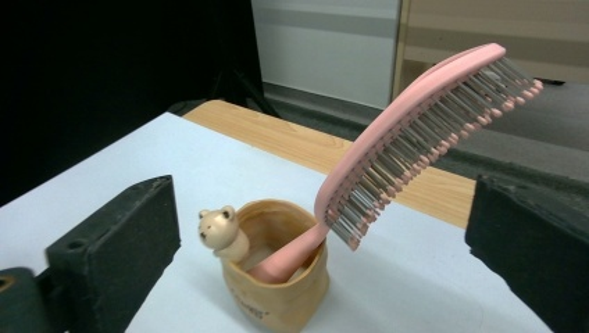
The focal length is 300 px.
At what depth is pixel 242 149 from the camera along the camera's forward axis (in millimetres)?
420

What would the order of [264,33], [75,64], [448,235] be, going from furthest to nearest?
[264,33]
[75,64]
[448,235]

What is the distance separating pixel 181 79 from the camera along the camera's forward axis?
60.24 inches

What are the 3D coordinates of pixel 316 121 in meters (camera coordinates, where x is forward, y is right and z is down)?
(1.525, 0.112, -0.226)

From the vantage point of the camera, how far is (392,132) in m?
0.142

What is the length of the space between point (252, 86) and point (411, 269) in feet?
4.365

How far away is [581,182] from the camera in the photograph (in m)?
1.121

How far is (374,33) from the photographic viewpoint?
4.089 ft

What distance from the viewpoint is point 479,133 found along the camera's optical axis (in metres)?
1.382

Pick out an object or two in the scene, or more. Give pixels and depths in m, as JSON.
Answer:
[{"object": "tan cup", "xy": [278, 292], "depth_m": 0.183}]

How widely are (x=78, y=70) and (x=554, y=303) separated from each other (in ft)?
4.599

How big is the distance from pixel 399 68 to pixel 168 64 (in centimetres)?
105.9

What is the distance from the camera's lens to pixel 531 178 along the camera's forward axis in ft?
3.805

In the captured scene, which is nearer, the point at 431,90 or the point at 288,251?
the point at 431,90

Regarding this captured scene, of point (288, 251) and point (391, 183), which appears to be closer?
point (391, 183)

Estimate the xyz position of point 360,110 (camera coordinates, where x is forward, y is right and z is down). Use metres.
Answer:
(1.493, 0.329, -0.276)

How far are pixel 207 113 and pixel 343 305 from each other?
412mm

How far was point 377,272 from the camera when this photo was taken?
26.2cm
